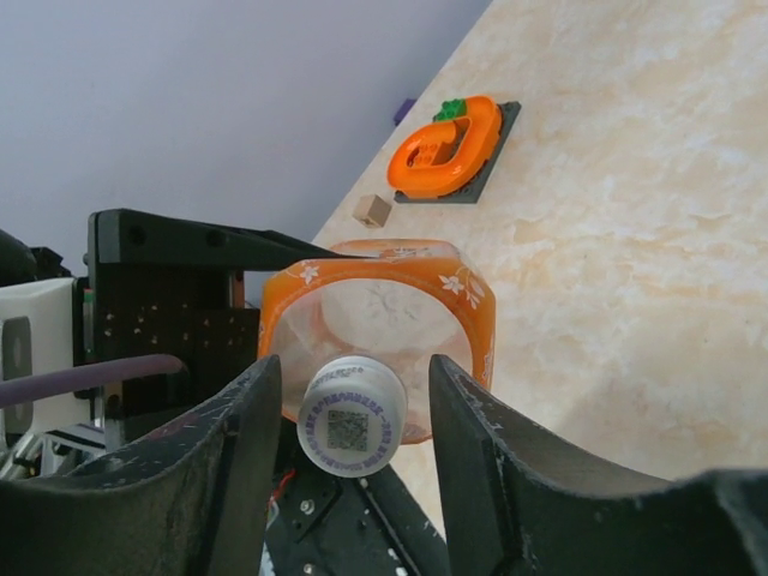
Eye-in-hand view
**Question:** What's the actual width across the white cap (meters)? Digits only.
**Answer:** 0.029

**Question:** From this vantage point, how far off is the white cap (meters)? Digits only.
**Answer:** 0.147

